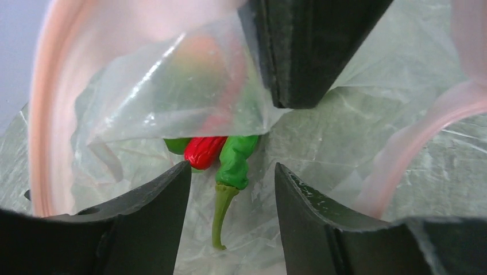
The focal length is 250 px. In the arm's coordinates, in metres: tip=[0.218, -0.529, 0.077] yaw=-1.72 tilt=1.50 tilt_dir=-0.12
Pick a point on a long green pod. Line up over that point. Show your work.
Long green pod: pixel (239, 147)
Spot straight below the gripper: (263, 201)
Offset right in the picture ≈ -0.005 m
Offset up in the picture ≈ 0.029 m
Picture right, in the arm's axes = (cos(yaw), sin(yaw)) = (cos(-1.72), sin(-1.72)) = (-0.149, -0.989)
Picture up, in the arm's axes = (-sin(yaw), cos(yaw)) = (0.989, -0.149)
Move = offset right × picture right + offset up × picture up = -0.005 × (-0.149, -0.989) + 0.029 × (0.989, -0.149) = (0.029, 0.001) m
Target = tip + move = (0.218, -0.529) + (0.029, 0.001) = (0.247, -0.528) m
Distance to move = √(0.029² + 0.001²) = 0.029 m
Already lined up (within 0.02 m)? 0.029 ≥ 0.02, so no
